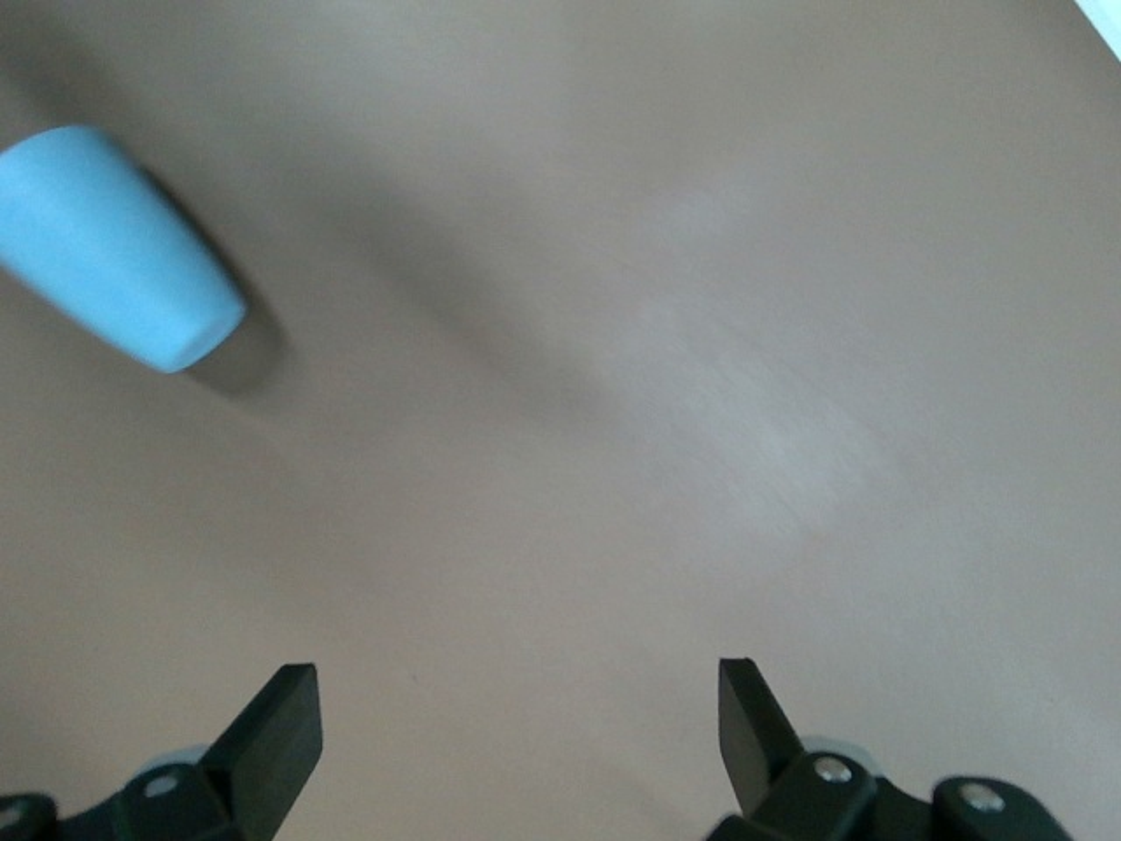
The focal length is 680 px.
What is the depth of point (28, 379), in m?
0.39
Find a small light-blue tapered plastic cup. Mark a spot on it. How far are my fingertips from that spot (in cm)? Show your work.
Where the fingertips would meet: pixel (520, 670), depth ≈ 16.4 cm
Small light-blue tapered plastic cup: pixel (91, 235), depth ≈ 31.2 cm
Forward = object depth - fingertip depth = 31.2 - 16.4 = 14.8 cm
Right of the fingertips ≈ -20.9 cm
Down from the fingertips ≈ -14.7 cm
Straight-line distance = √(forward² + right² + down²) = √(14.8² + (-20.9)² + (-14.7)²) = 29.5 cm
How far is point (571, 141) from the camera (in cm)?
35.2
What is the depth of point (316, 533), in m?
0.40
